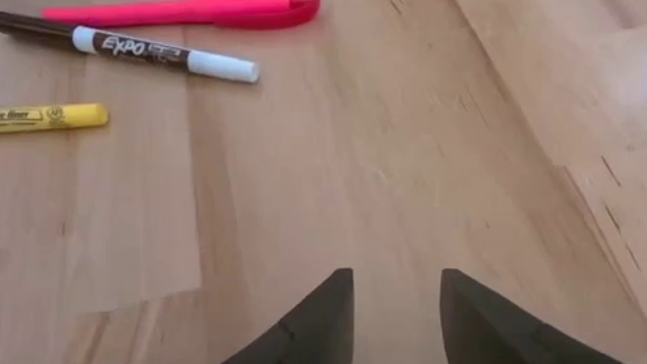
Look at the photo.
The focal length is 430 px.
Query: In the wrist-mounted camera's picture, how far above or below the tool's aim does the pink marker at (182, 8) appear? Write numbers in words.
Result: up eight centimetres
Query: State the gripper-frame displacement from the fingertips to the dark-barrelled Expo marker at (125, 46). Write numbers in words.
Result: left twelve centimetres / up six centimetres / forward eleven centimetres
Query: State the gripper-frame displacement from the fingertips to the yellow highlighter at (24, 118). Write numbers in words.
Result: left fifteen centimetres / up three centimetres / forward eight centimetres
